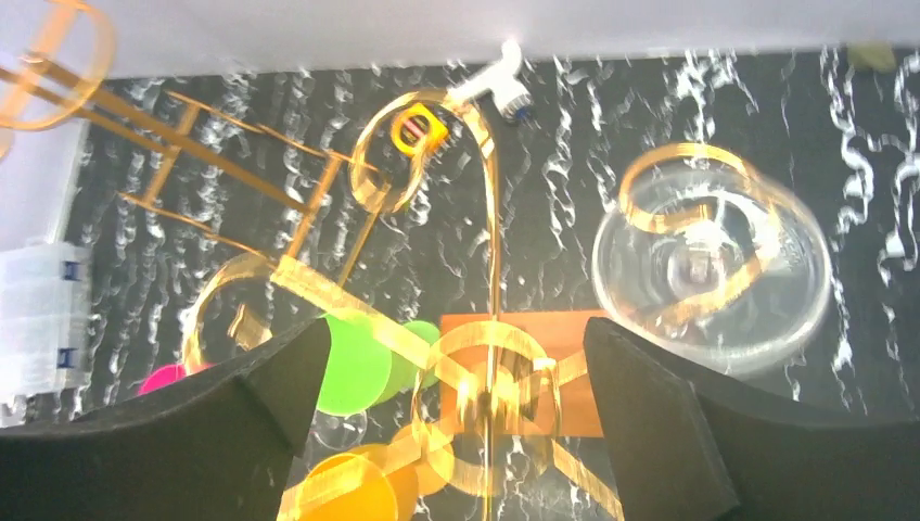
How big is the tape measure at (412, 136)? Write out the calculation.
Physical span ≈ 5.6 cm
Edges: (399, 150), (434, 115)
Span in pixels = √((434 − 399)² + (150 − 115)²) = 49 px
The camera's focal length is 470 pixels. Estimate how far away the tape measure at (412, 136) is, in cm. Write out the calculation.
Depth = focal length × physical span ÷ span in pixels = 470 × 5.6 ÷ 49 = 53.7 cm
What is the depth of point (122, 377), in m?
0.630
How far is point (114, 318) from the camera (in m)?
0.648
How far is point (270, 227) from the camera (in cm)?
60.2
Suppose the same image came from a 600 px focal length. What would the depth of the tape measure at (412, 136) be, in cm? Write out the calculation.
Depth = focal length × physical span ÷ span in pixels = 600 × 5.6 ÷ 49 = 68.6 cm
